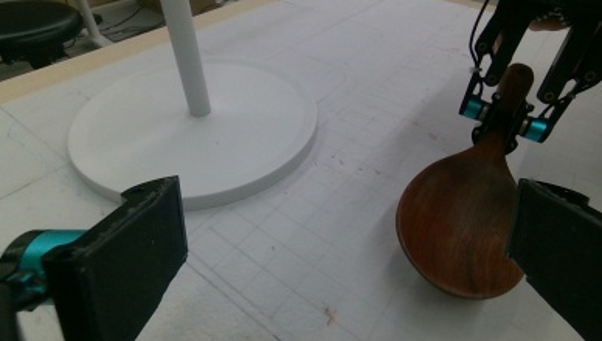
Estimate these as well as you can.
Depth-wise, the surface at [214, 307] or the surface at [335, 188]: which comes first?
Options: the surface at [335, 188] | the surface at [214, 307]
the surface at [214, 307]

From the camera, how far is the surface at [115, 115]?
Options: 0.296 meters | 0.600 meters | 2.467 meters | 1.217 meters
0.296 meters

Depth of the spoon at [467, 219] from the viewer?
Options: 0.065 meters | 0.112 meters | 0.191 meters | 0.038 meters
0.191 meters

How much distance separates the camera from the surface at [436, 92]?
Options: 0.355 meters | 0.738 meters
0.355 meters

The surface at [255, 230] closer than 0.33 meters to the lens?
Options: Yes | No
Yes

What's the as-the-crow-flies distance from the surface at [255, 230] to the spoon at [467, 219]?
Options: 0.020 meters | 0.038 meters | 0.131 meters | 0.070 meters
0.131 meters

